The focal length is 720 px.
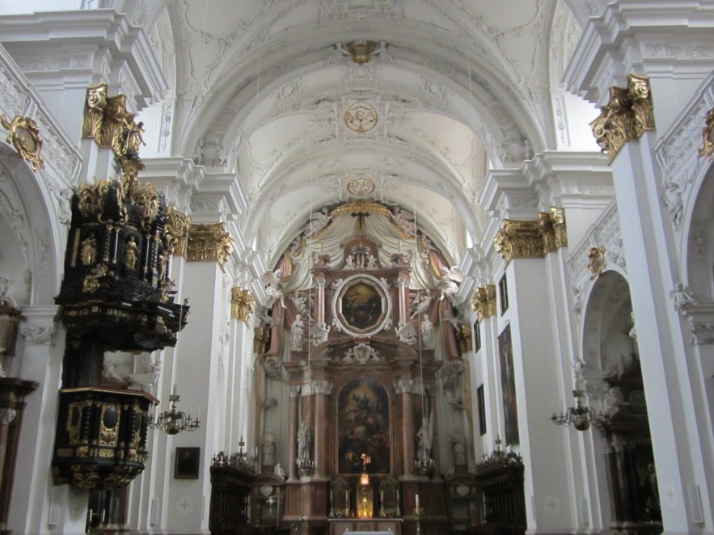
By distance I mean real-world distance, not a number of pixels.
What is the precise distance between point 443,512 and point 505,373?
6.39 m

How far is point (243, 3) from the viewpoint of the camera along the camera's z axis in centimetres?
1526

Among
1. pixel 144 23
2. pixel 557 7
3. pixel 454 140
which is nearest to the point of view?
pixel 144 23

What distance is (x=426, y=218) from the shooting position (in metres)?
25.9

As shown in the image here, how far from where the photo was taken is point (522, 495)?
15616 millimetres

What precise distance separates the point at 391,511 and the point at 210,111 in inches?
494

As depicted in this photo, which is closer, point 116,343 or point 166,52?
point 116,343

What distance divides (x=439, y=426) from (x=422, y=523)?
11.1 feet

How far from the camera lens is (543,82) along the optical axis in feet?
52.9

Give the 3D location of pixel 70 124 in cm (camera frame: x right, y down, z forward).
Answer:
(-391, -196, 979)

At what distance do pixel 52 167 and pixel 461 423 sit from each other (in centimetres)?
1721

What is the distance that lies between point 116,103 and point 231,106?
6951 mm

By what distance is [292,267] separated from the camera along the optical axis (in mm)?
25809

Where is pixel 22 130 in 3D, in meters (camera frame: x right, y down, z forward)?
(-3.83, -1.57, 8.20)

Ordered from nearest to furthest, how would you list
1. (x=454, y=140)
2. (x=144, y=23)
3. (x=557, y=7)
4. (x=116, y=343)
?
1. (x=116, y=343)
2. (x=144, y=23)
3. (x=557, y=7)
4. (x=454, y=140)

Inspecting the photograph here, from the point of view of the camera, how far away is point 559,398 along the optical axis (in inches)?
584

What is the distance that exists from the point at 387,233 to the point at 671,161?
16.7 metres

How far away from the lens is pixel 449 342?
24130 mm

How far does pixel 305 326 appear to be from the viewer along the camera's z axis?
80.2 ft

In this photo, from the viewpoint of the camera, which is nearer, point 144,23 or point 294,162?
point 144,23

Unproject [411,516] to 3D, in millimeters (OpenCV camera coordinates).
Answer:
(1586, 7283, 20999)

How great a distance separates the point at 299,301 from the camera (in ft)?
81.8

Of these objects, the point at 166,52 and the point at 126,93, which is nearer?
the point at 126,93
